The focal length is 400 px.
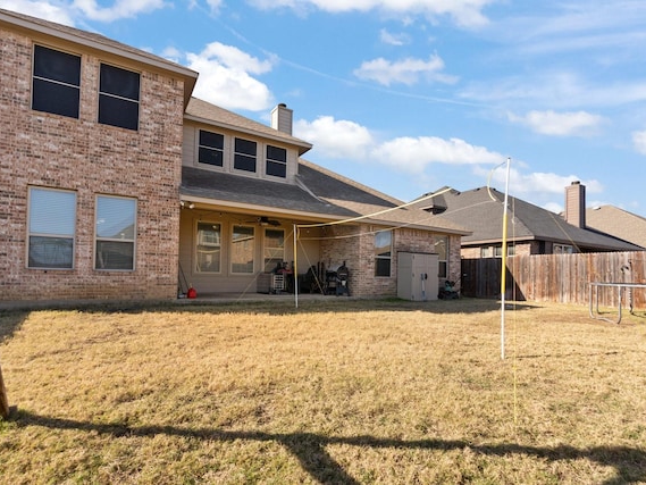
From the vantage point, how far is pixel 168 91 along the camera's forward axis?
32.3ft

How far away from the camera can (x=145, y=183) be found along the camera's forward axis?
31.0 ft

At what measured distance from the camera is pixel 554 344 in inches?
261

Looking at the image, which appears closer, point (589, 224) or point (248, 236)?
point (248, 236)

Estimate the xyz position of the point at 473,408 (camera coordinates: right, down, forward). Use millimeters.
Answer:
(1380, 1517, 3650)

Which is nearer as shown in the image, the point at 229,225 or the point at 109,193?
the point at 109,193

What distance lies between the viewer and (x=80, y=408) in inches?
131

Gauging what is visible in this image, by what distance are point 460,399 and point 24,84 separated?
992 centimetres

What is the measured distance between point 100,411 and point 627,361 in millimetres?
6558

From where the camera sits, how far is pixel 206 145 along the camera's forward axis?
12.8 metres

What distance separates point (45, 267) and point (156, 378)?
237 inches

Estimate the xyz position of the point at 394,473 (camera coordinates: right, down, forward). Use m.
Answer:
(0.47, 1.51, 2.60)

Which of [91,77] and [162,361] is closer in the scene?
[162,361]

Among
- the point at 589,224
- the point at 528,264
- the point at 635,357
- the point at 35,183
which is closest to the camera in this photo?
the point at 635,357

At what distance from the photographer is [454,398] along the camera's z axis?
388cm

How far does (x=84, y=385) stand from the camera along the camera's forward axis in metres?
3.85

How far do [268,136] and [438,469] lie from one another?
1243 cm

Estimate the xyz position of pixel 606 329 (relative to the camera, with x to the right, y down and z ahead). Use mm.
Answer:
(5992, 1846, 8455)

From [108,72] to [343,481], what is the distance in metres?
10.0

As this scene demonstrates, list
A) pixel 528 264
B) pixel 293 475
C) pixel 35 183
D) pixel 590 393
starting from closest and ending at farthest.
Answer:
pixel 293 475, pixel 590 393, pixel 35 183, pixel 528 264

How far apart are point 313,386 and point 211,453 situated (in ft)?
4.91

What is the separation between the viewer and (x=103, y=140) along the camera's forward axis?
355 inches

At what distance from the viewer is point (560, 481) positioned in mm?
2593
